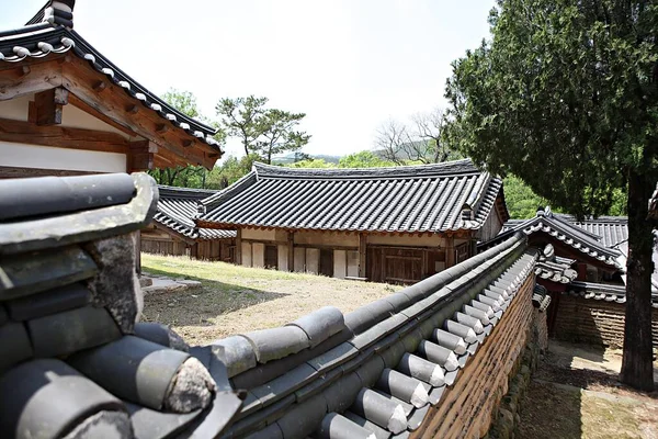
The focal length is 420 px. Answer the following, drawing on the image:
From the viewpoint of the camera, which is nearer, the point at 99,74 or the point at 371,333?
the point at 371,333

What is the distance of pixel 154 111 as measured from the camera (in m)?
5.55

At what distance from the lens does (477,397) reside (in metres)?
4.29

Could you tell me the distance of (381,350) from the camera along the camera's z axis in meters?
2.38

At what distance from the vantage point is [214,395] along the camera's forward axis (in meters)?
1.03

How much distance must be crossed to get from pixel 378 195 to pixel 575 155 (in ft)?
23.1

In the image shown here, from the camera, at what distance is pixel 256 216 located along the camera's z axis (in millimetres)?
14836

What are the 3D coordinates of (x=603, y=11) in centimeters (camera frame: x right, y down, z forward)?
(520, -393, 788)

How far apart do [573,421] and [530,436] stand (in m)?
1.42

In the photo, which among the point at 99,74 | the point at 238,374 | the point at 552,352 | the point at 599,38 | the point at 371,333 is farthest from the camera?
the point at 552,352

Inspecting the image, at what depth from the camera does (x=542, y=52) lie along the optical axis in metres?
8.20

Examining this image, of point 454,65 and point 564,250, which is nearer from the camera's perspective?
point 454,65

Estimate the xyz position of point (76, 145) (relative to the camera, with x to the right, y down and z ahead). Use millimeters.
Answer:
(-3332, -976, 5492)

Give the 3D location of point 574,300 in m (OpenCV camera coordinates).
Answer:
(7.82, 2.57, 13.29)

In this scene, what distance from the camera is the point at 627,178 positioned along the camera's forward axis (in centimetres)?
878

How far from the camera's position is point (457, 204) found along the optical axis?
1261 centimetres

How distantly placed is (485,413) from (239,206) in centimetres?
1271

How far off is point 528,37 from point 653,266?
5670mm

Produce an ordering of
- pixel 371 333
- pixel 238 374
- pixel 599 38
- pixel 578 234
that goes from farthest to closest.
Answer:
pixel 578 234 > pixel 599 38 > pixel 371 333 > pixel 238 374

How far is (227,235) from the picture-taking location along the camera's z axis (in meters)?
19.4

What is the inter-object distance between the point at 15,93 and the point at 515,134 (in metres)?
8.70

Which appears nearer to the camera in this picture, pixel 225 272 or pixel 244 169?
pixel 225 272

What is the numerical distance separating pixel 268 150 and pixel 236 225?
22.9 meters
